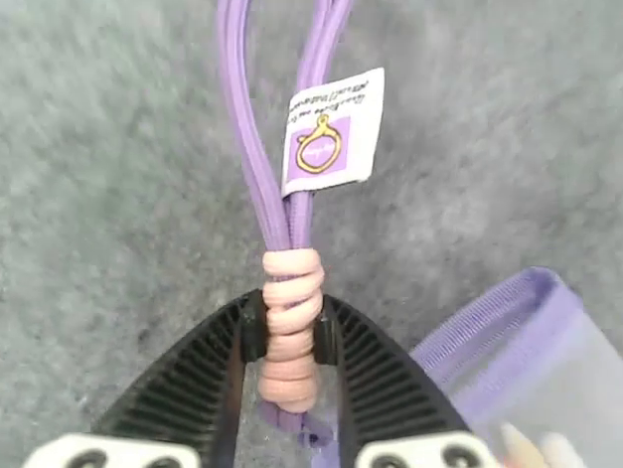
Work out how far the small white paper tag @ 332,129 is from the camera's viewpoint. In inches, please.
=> ~4.5 inches
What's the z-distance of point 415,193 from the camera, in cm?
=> ~17.6 centimetres
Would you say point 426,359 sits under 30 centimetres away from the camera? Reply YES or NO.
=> YES
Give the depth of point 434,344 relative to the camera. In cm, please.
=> ~16.5 centimetres
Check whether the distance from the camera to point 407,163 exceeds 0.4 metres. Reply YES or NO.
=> NO
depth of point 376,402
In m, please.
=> ~0.088 metres
